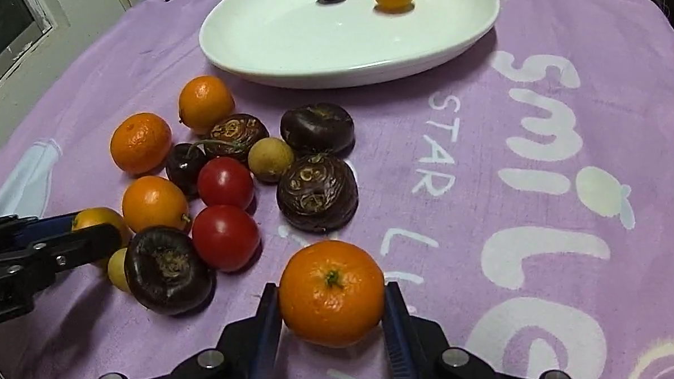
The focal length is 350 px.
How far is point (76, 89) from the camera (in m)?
0.334
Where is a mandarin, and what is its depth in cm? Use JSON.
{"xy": [333, 299], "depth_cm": 10.5}
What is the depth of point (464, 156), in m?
0.178
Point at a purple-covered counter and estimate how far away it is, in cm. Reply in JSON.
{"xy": [535, 232], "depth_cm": 14.5}
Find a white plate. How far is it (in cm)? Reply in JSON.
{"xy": [282, 45], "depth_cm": 26.5}
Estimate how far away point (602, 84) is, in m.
0.189
